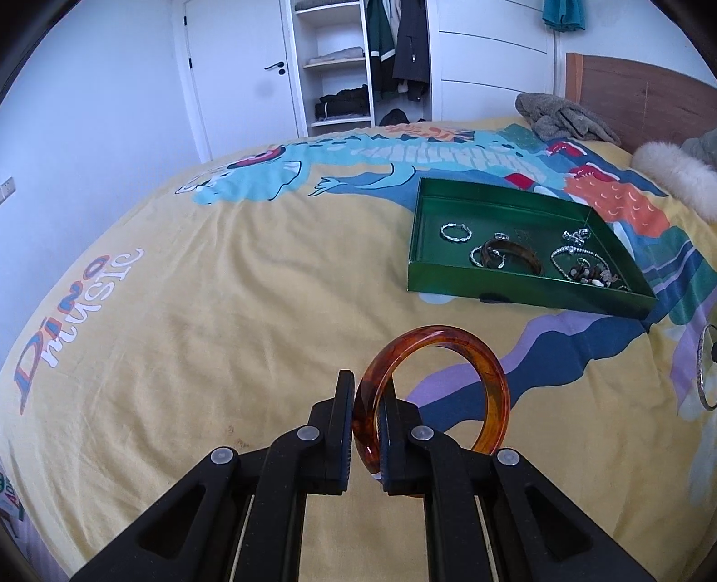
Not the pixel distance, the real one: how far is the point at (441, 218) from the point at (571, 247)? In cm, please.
18.4 cm
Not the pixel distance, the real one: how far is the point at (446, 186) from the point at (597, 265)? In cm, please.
24.9 cm
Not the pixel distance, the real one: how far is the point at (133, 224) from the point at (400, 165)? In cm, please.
68.7 cm
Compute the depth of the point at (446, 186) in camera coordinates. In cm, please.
39.1 cm
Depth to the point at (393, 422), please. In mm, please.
82 mm
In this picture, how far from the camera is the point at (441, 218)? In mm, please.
357 mm
